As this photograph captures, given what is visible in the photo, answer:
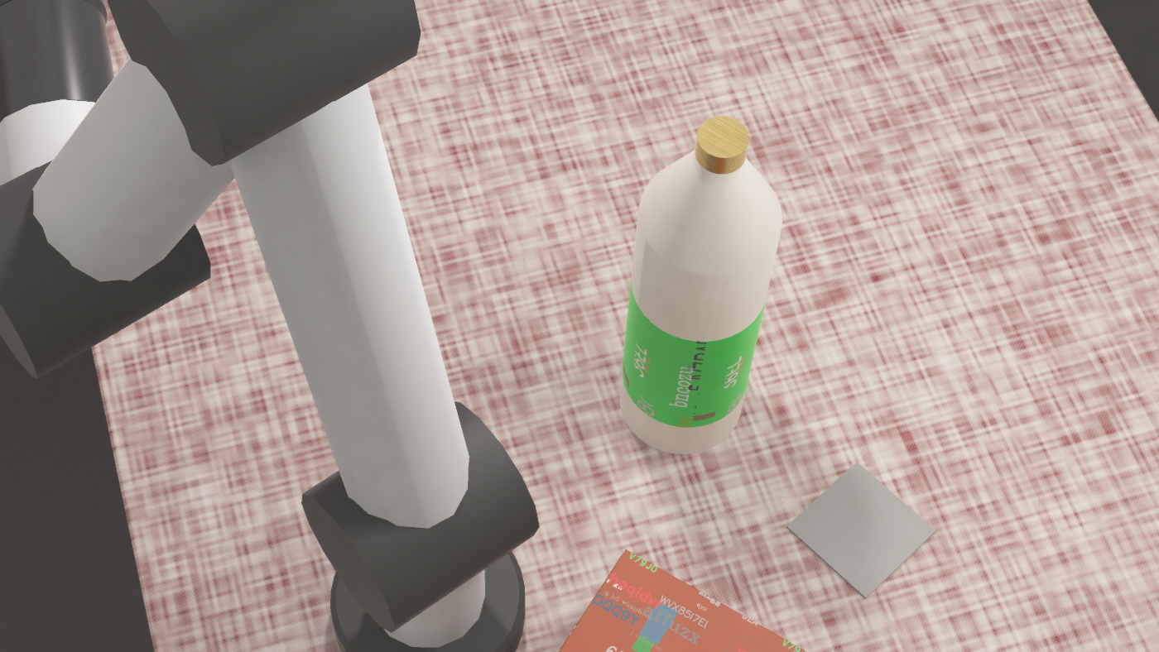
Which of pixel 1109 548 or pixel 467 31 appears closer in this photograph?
pixel 1109 548

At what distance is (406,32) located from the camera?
2.751 ft

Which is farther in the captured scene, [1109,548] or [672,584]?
[1109,548]

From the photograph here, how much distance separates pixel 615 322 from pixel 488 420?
124 mm

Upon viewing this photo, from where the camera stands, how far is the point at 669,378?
1.23 metres

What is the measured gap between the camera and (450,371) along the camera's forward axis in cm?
134.3

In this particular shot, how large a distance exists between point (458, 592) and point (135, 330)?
0.36 m

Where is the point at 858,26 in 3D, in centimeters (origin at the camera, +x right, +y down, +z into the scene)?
(22.8, -24.5, 152.4)

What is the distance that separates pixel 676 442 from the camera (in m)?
1.30

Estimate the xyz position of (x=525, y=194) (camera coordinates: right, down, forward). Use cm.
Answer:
(-4.1, -10.0, 142.5)

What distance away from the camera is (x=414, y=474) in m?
1.03

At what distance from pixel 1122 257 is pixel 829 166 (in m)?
0.23

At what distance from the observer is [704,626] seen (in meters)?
1.17

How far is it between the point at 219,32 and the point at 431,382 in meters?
0.27

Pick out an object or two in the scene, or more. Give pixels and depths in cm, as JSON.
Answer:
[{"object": "tile", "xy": [861, 529], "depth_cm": 128.5}]

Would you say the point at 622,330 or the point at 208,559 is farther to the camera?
the point at 622,330

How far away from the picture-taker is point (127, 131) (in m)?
0.87

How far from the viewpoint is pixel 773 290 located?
138.8 cm
